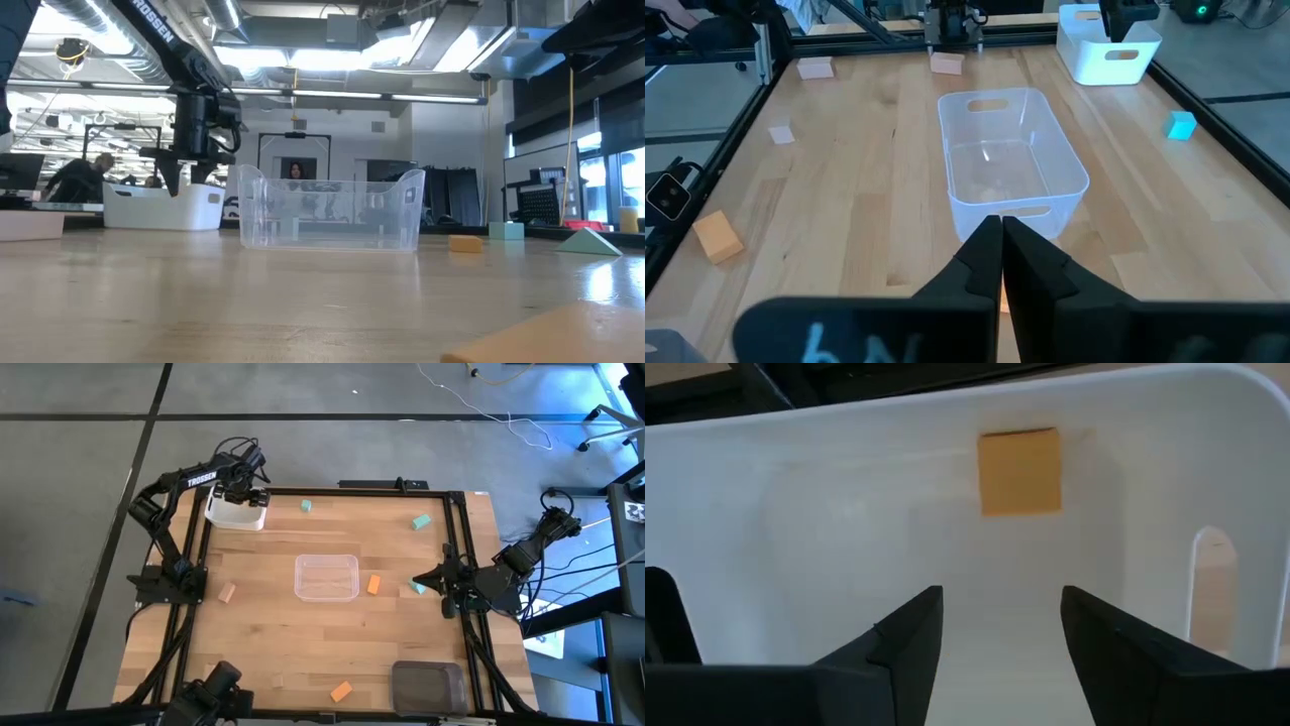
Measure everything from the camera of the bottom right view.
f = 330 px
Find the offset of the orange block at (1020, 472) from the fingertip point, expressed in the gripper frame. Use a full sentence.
The displacement from the fingertips to the orange block at (1020, 472) in the end-effector frame is 0.8 cm to the right, 4.1 cm up and 2.6 cm forward.
